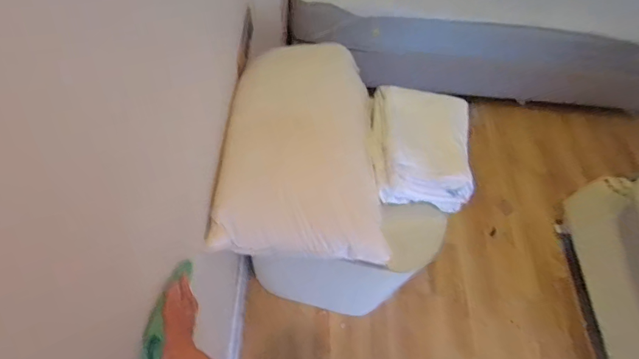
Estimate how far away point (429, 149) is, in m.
0.97
